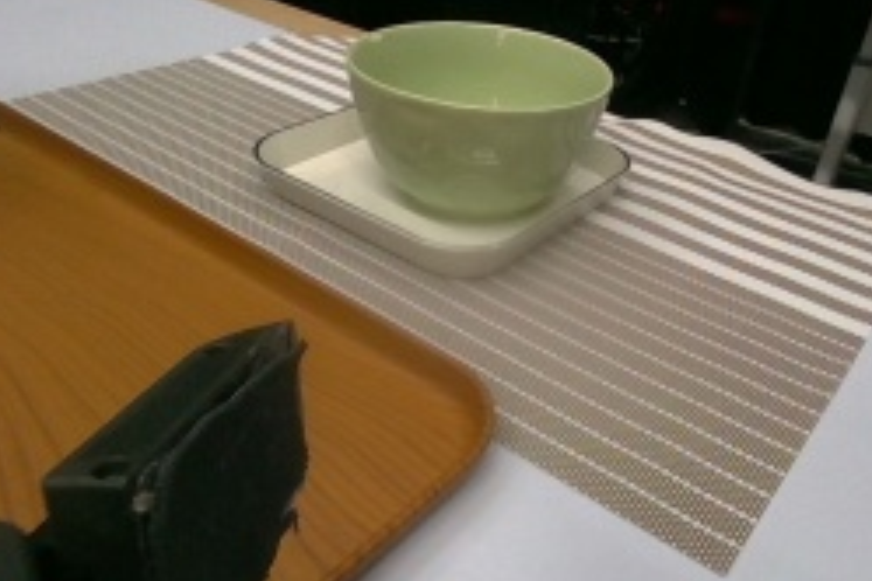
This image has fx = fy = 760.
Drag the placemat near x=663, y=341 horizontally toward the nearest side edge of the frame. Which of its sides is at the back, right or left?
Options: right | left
left
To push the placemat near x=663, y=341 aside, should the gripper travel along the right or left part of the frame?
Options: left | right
right
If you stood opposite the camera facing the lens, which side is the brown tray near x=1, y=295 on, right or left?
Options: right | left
right
